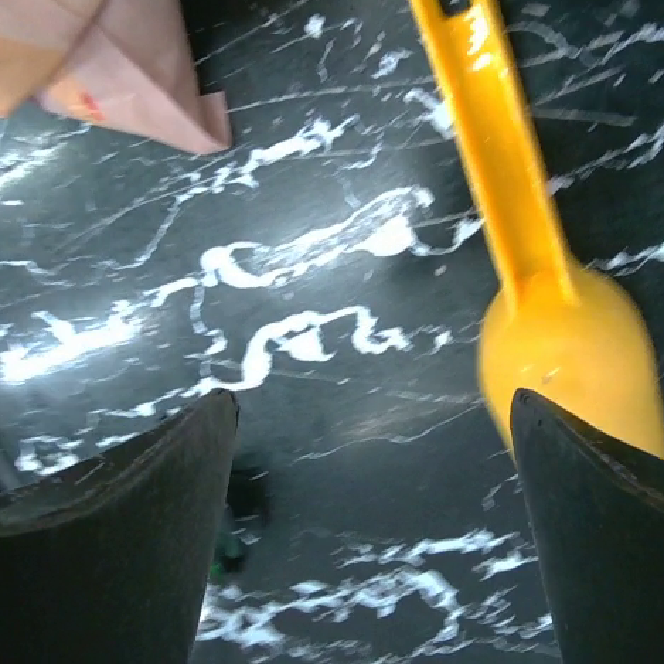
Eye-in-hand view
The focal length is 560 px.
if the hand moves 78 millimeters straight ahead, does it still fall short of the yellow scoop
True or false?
false
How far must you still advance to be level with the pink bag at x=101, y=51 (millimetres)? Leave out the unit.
101
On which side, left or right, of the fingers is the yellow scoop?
right
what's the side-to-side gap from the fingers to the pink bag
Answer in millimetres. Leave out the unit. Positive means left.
+88
